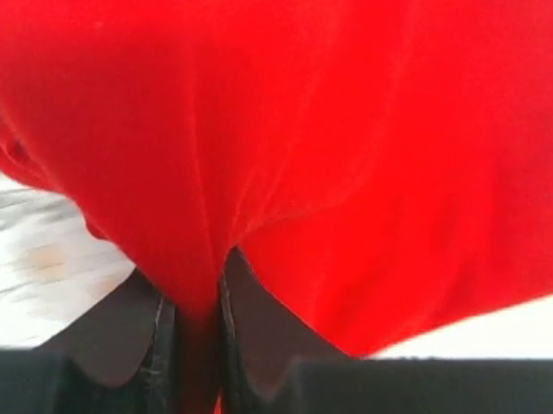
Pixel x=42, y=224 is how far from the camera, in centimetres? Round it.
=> 26 centimetres
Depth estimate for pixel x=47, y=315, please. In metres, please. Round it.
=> 0.27 metres
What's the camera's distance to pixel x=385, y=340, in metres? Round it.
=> 0.24 metres
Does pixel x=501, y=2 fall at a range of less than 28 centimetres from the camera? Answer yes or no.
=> Yes
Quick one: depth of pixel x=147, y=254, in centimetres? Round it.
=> 12 centimetres
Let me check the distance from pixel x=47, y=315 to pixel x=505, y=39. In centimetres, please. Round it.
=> 22 centimetres
